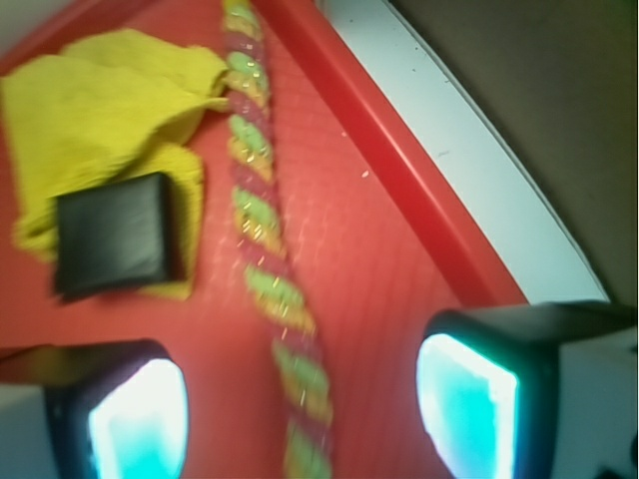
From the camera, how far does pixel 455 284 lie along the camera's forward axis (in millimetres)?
134

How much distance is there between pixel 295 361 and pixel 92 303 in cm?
9.3

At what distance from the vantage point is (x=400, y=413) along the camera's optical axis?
0.130m

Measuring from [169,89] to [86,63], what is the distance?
42 mm

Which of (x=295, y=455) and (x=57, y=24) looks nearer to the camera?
(x=295, y=455)

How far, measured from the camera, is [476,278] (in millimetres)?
124

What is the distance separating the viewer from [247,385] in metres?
0.132

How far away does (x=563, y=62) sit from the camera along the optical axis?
103mm

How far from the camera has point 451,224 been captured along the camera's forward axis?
0.124 metres

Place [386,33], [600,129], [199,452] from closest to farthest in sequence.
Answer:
[600,129], [199,452], [386,33]

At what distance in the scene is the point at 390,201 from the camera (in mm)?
141

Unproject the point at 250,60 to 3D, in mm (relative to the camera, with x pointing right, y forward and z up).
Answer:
(-23, 136, 78)

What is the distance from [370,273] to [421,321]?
0.029 meters

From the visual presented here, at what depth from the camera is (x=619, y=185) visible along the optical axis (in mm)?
110

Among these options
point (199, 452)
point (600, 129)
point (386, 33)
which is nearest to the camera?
point (600, 129)

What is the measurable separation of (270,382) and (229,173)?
0.296 feet

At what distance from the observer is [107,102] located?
0.437 feet

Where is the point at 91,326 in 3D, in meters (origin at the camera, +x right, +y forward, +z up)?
(-0.092, 0.138, -0.036)

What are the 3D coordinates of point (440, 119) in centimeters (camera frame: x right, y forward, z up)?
(6.3, 14.8, 5.7)

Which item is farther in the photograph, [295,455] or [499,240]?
[499,240]

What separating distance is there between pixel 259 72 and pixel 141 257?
0.089 meters

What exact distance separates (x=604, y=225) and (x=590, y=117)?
0.154 feet

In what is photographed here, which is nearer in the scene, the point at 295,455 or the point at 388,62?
the point at 295,455
